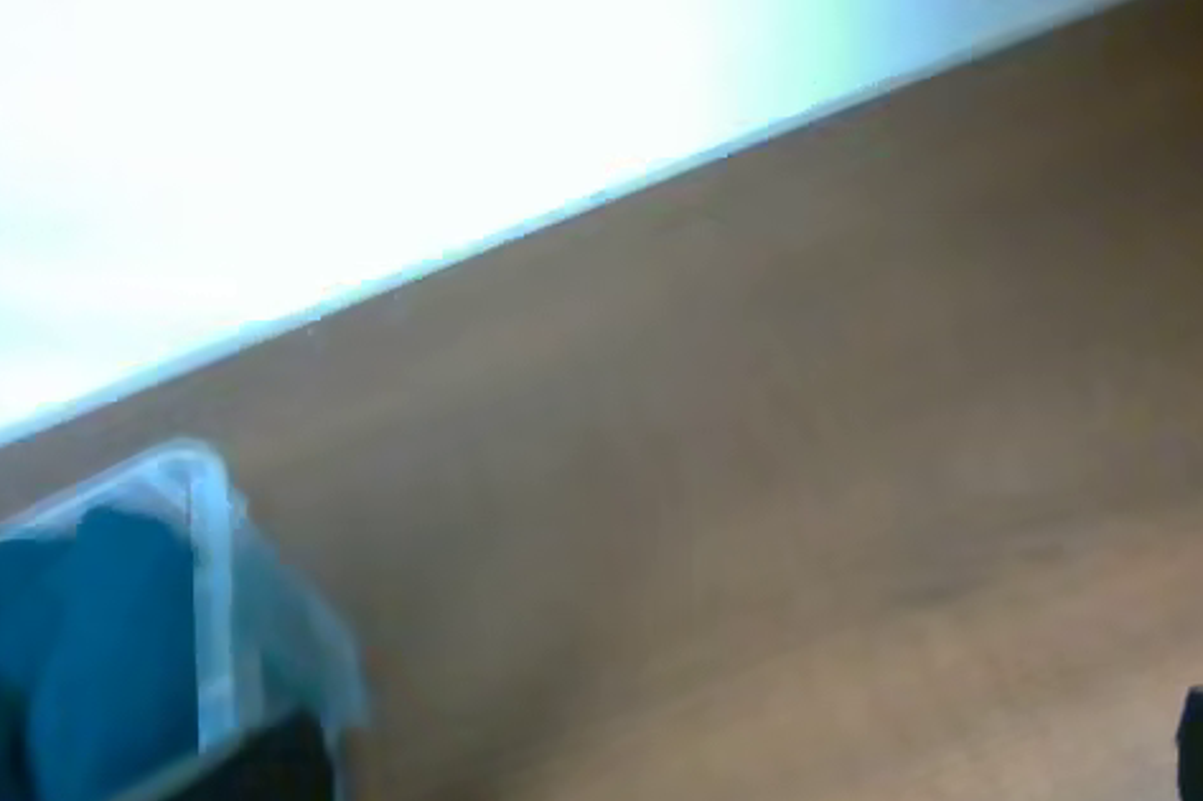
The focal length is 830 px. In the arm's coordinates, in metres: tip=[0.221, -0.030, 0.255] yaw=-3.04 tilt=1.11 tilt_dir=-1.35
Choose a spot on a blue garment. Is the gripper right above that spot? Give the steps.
Blue garment: pixel (85, 659)
Going straight down, the gripper lands: below the image
Gap right in the image: about -0.249 m
Gap up in the image: about 0.083 m
Image right, in the arm's axes = (cos(yaw), sin(yaw)) = (cos(-3.04), sin(-3.04)) = (-0.995, -0.101)
Image up, in the arm's axes = (-sin(yaw), cos(yaw)) = (0.101, -0.995)
Move = gap right * image right + gap up * image up = -0.249 * (-0.995, -0.101) + 0.083 * (0.101, -0.995) = (0.256, -0.057) m
Target = tip + move = (0.221, -0.030) + (0.256, -0.057) = (0.477, -0.087) m
Distance to move = sqrt(0.256^2 + (-0.057)^2) = 0.262 m
Lined up (within 0.02 m)? 0.262 >= 0.02, so no
